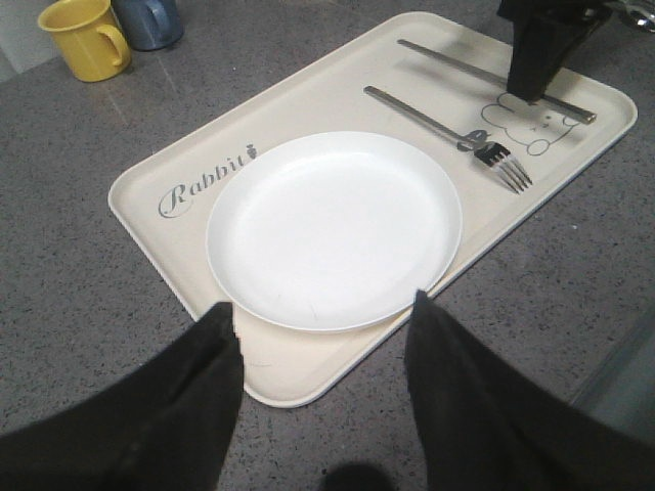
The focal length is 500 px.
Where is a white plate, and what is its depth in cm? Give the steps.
Location: (340, 222)
Edges: (207, 231), (461, 231)
Size in the image = 461 - 207 = 254 px
Physical size: about 18.2 cm
Distance from the camera = focal length * physical size / size in the image = 500 * 18.2 / 254 = 35.8 cm
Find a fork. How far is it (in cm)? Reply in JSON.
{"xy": [492, 153], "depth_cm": 38.4}
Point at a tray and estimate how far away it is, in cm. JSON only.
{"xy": [162, 198], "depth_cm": 42.4}
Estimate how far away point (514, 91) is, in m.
0.395
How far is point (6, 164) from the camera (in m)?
0.487
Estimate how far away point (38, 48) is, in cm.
59.7
